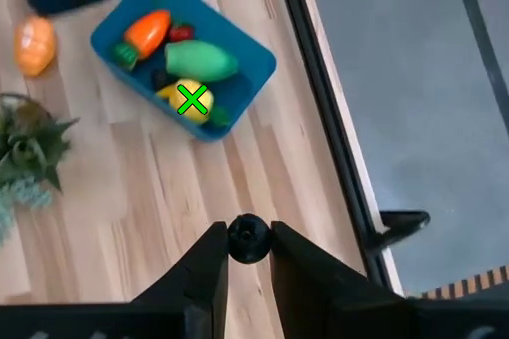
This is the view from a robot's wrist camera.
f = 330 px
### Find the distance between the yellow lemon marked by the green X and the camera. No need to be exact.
0.38 m

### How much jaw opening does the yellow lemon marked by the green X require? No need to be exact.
0.06 m

